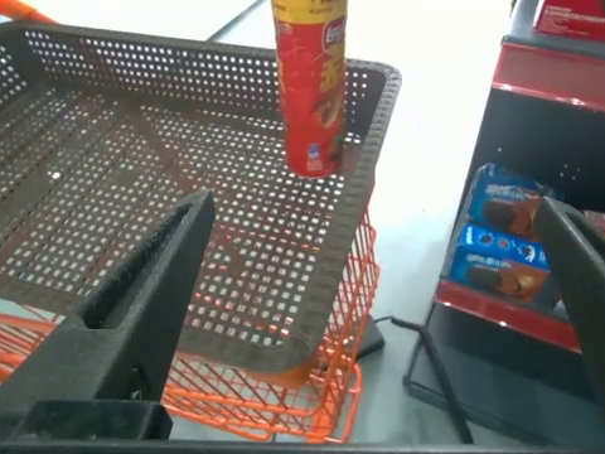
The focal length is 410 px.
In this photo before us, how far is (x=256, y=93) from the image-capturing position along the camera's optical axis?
0.513m

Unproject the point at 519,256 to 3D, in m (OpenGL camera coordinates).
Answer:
(0.324, -0.044, -0.588)

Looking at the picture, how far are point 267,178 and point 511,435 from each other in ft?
2.782

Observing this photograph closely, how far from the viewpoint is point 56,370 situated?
7.3cm

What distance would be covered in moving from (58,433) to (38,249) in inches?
16.77

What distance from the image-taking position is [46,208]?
0.462 m

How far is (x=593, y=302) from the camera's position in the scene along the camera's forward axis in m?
0.091

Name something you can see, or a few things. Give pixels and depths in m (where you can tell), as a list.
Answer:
- can (311, 88): 0.375 m
- basket (126, 240)

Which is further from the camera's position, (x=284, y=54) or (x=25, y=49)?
(x=25, y=49)

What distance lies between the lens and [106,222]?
0.444 metres

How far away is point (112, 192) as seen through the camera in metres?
0.471

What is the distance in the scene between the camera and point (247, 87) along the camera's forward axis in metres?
0.511

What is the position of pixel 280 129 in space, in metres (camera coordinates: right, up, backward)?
(-0.027, 0.121, -0.519)

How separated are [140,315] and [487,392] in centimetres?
102.0

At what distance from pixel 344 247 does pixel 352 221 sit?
1.08 inches

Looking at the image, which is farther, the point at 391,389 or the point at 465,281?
the point at 391,389

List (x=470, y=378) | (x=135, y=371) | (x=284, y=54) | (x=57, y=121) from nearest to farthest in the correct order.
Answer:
(x=135, y=371)
(x=284, y=54)
(x=57, y=121)
(x=470, y=378)

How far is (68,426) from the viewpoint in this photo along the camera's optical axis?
0.214ft
